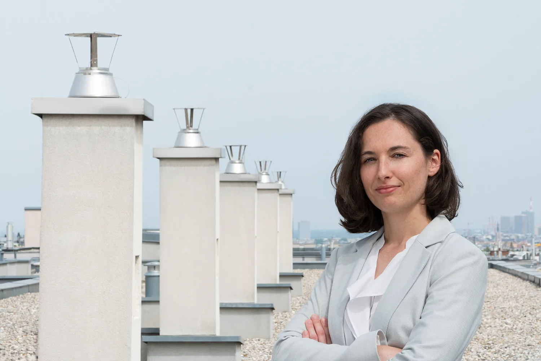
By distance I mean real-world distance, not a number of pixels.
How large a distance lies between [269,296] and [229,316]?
10.1 ft

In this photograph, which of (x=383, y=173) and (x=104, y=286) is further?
(x=104, y=286)

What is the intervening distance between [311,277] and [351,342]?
19.0 meters

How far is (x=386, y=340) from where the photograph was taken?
2.19m

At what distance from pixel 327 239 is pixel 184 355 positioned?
2306cm

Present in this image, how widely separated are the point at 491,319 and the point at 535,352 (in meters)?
2.91

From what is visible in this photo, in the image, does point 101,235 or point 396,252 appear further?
point 101,235

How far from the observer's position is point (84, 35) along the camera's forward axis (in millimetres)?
5668

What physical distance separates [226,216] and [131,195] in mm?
6438

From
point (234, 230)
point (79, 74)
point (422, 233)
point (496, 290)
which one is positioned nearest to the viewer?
point (422, 233)

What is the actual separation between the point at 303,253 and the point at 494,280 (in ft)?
35.8

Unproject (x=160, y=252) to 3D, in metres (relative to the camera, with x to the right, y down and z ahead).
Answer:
(-1.41, 0.93, 8.45)

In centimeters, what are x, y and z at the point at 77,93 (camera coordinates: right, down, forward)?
(-161, -73, 550)

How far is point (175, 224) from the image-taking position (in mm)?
8516

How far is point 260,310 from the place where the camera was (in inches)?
446

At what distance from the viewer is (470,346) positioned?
10.1m

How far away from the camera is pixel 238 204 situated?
1197cm

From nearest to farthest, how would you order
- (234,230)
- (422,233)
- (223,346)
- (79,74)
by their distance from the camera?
(422,233)
(79,74)
(223,346)
(234,230)

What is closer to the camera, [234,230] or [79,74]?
[79,74]

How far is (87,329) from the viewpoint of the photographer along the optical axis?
5609mm

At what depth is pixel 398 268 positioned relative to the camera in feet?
7.39

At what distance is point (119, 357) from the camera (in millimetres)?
5625

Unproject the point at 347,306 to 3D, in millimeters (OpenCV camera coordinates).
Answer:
(276, 451, 2350)
